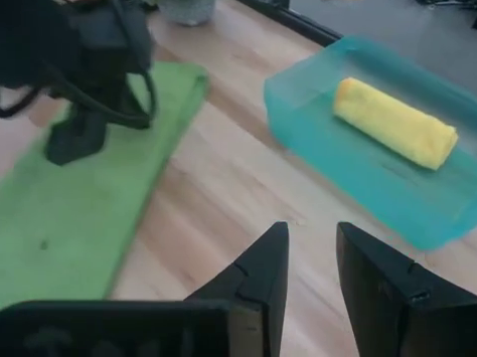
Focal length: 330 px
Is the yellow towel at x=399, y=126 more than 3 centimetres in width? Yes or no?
Yes.
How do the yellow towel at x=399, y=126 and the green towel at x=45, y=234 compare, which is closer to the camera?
The green towel is closest.
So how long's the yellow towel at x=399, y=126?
Estimated 15.1 centimetres.
